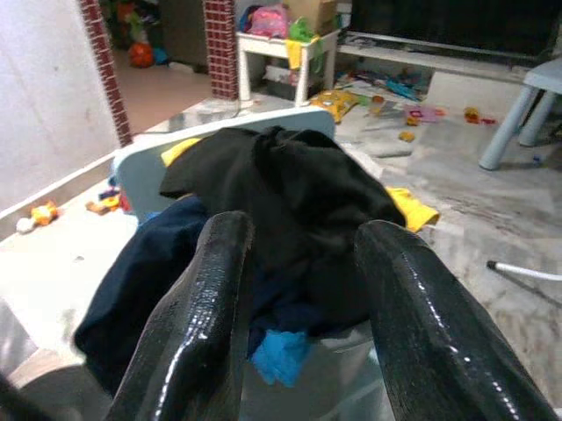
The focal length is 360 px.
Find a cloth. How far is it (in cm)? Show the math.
Position in the image: (159, 252)
Edge pixels: (90, 369), (188, 198)
Apparent size = sqrt((188 - 90)**2 + (369 - 198)**2) = 197 px
Real size ~ 15.5 cm
Distance = focal length * real size / apparent size = 360 * 15.5 / 197 = 28.3 cm
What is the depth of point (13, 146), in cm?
113.2
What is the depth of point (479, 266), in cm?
114.3
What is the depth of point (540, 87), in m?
1.378
